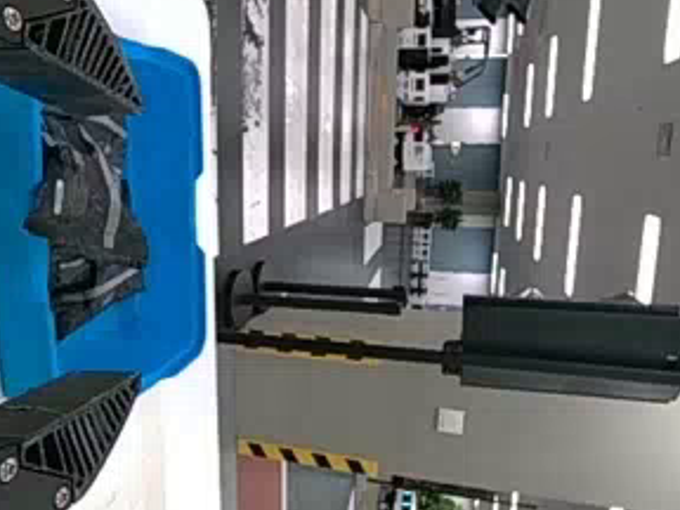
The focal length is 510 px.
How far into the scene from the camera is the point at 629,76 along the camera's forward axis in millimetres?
4773

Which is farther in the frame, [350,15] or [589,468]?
[350,15]

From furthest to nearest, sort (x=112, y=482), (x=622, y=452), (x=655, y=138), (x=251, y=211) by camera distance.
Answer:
(x=655, y=138), (x=251, y=211), (x=622, y=452), (x=112, y=482)

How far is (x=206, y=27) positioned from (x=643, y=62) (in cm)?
487.0

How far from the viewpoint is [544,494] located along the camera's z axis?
8.397 feet

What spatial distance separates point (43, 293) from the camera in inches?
14.04

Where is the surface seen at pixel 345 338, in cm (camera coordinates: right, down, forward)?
(2.7, 44.5, 273.5)

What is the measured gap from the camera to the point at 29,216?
0.36 meters

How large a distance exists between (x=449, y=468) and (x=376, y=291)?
3.193 ft

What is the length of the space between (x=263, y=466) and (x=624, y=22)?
5.19m

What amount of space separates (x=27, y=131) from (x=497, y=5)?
6.92m

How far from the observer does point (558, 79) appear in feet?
24.48

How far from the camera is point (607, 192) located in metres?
5.25

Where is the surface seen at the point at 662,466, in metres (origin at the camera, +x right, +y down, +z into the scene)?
(1.488, 0.979, 2.421)

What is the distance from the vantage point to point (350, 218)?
19.227 ft

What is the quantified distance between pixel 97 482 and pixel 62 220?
306 millimetres

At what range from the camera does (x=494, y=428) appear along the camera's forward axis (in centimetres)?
255.7

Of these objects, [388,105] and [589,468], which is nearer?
[589,468]

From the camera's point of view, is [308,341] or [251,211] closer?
[308,341]

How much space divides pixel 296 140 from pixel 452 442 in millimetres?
2220

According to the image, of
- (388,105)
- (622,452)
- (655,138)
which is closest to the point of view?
(622,452)

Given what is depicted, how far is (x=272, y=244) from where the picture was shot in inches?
130.42

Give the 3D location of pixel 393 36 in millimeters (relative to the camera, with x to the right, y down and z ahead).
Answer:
(775, -3232, 7487)
